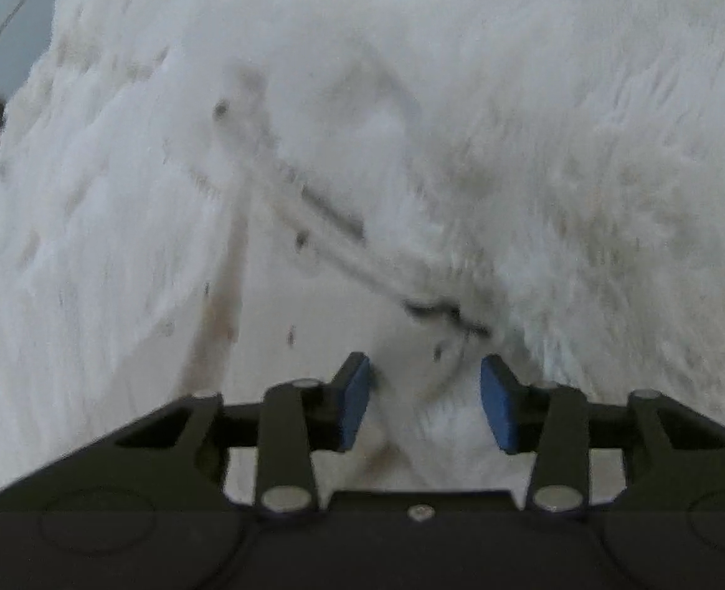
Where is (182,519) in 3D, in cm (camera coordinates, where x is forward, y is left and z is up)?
(5.5, 2.5, -3.0)

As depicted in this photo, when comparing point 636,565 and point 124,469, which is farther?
point 124,469

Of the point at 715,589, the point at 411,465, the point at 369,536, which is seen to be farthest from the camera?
the point at 411,465

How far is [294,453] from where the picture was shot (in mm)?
73

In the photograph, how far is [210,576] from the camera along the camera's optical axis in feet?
0.149

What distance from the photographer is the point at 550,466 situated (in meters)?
0.065

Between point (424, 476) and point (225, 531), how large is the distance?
3.98 inches

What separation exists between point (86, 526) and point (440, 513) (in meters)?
0.050

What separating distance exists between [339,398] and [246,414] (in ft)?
0.070

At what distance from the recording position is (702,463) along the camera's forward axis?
2.20 inches

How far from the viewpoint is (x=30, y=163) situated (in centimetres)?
52.2

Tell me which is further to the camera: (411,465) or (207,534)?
(411,465)

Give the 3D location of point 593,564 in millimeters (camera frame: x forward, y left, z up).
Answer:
(43, -26, -32)

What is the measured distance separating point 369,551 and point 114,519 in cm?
3.6

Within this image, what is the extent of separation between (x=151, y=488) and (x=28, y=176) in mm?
653

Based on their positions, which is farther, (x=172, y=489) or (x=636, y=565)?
(x=172, y=489)

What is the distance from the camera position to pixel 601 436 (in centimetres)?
8.6

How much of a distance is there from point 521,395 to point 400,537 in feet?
0.180

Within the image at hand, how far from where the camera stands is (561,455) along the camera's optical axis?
6.8cm

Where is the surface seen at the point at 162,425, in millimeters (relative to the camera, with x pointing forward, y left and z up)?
(86, 41, -26)

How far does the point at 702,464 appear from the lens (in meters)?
0.056

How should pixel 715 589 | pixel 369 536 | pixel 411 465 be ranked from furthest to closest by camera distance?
pixel 411 465 > pixel 369 536 > pixel 715 589

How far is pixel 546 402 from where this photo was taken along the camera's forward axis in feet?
0.308
